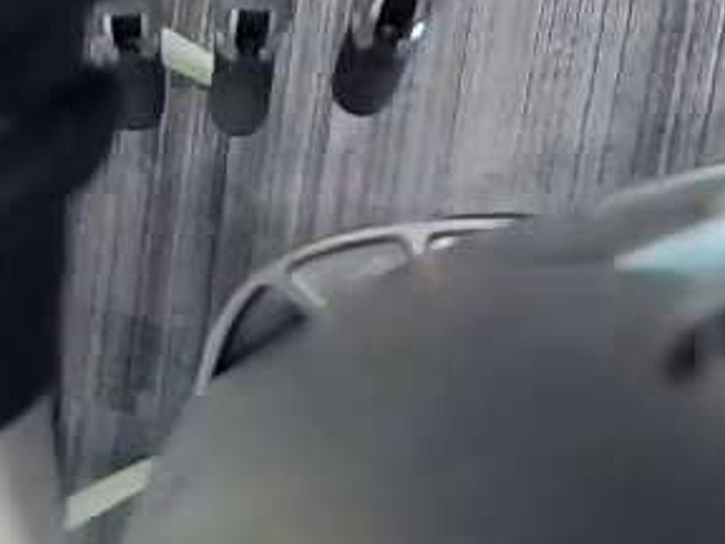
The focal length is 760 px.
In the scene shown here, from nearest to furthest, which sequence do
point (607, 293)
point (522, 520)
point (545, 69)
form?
point (522, 520) → point (607, 293) → point (545, 69)

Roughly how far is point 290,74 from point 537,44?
18.6cm

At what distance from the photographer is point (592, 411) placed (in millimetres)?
105

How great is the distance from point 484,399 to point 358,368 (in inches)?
1.15

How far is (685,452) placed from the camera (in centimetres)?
9.4

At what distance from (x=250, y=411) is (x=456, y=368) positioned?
37 millimetres

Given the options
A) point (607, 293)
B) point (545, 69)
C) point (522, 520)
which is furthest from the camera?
point (545, 69)

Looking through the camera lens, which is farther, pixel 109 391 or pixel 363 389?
pixel 109 391

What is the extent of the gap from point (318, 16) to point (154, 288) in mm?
275

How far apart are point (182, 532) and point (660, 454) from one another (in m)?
0.07

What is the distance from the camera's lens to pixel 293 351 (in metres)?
0.15

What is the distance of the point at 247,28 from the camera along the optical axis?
0.524ft

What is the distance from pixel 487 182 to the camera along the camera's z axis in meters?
0.60

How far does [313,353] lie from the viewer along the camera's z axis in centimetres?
15.0

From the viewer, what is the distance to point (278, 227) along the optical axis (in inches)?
25.28

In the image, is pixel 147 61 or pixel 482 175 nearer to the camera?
pixel 147 61

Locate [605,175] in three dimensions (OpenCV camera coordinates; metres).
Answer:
(0.165, -0.070, 0.583)

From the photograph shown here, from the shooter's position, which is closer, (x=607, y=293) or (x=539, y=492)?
(x=539, y=492)

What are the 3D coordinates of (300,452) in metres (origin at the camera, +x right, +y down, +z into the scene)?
(-0.010, 0.029, 0.125)

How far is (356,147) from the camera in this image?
2.033ft

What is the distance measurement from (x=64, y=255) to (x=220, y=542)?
0.06 meters

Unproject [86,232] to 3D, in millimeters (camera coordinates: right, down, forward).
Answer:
(-256, -36, 679)

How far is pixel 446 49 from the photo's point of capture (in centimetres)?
59.6
